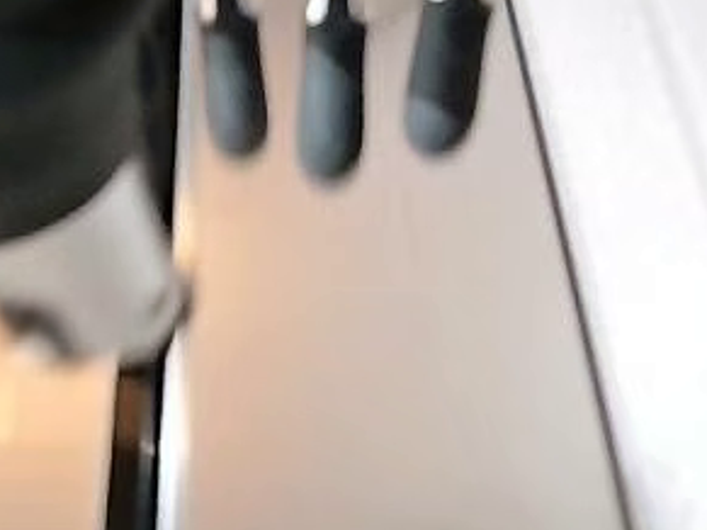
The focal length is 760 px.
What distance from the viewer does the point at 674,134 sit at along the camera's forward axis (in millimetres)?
885

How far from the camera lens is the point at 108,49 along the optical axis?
0.091 metres

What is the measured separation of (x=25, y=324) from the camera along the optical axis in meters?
0.149

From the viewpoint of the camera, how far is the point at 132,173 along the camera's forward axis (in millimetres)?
139

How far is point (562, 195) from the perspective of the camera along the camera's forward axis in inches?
38.54

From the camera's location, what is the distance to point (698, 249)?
846 millimetres

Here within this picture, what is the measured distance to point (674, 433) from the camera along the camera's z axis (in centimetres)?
83.2

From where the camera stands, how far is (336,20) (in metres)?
0.154

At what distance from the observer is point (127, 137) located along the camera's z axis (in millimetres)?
120
